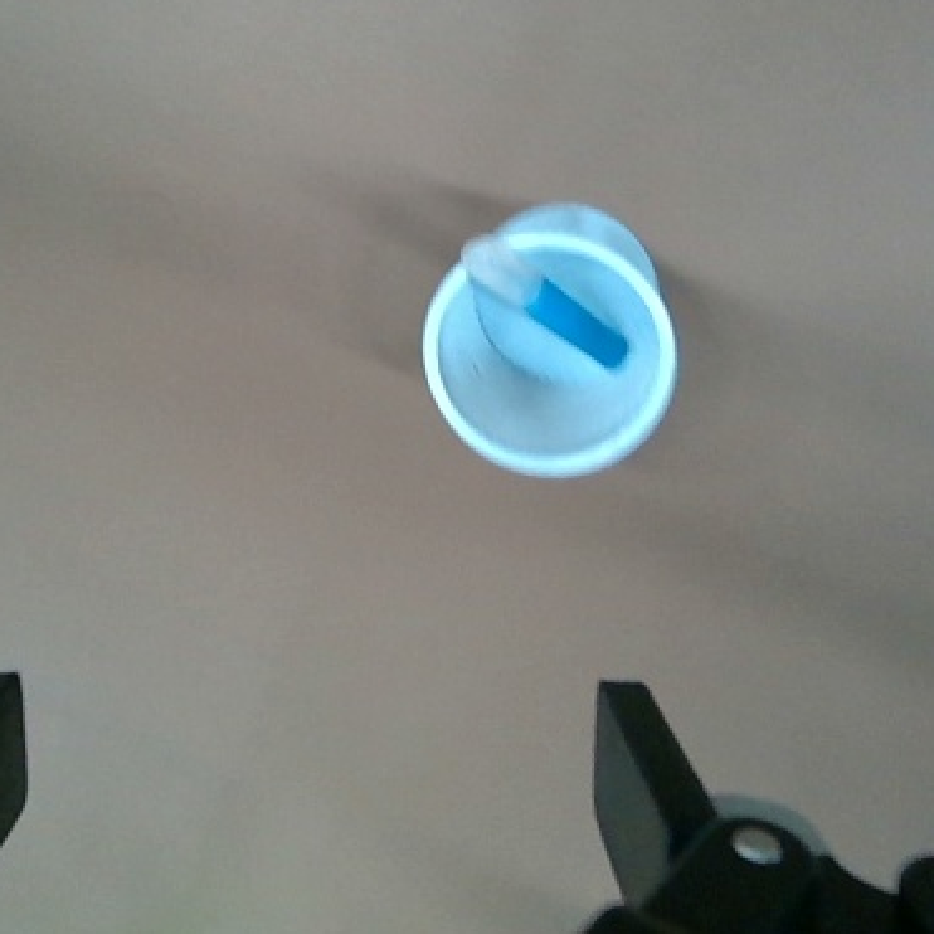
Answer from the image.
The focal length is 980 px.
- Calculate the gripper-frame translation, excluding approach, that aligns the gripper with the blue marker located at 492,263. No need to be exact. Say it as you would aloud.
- Right: fifty millimetres; up: sixty-nine millimetres.
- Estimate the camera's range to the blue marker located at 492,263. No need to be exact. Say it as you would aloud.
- Three hundred thirty-eight millimetres.
